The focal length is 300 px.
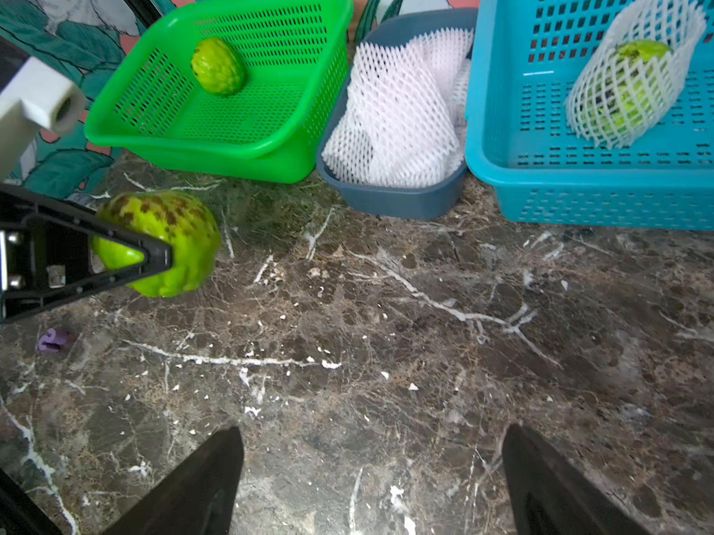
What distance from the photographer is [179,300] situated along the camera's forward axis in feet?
1.308

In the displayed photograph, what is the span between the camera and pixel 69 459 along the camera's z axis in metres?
0.353

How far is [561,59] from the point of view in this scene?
13.59 inches

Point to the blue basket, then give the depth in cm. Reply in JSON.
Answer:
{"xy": [638, 204], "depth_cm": 22.3}

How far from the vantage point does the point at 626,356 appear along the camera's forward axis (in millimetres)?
235

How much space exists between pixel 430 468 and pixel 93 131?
1.867 ft

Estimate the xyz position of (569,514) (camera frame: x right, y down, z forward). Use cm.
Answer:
(4.6, 4.9, 6.2)

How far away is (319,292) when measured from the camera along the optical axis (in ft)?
1.121

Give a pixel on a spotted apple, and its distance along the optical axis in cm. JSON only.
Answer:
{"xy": [180, 222], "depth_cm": 20.7}

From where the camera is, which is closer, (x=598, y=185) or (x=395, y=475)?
(x=598, y=185)

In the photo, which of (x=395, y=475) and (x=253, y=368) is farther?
(x=253, y=368)

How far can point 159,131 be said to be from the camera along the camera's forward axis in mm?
522

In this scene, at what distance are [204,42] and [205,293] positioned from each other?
1.205 ft

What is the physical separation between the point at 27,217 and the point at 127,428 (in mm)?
288

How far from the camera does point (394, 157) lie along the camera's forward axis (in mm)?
289

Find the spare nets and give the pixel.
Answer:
(397, 116)

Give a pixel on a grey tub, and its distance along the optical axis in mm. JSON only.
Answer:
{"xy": [397, 204], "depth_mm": 305}

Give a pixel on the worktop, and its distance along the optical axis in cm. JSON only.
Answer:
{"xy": [406, 324], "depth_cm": 29.8}

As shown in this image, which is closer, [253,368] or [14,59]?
[14,59]

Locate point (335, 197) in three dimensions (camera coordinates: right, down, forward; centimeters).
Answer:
(-2.6, -8.3, 38.9)

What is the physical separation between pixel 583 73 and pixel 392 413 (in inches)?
13.86

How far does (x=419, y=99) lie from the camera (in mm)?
291

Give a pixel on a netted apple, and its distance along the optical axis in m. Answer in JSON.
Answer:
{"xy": [624, 92], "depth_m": 0.251}
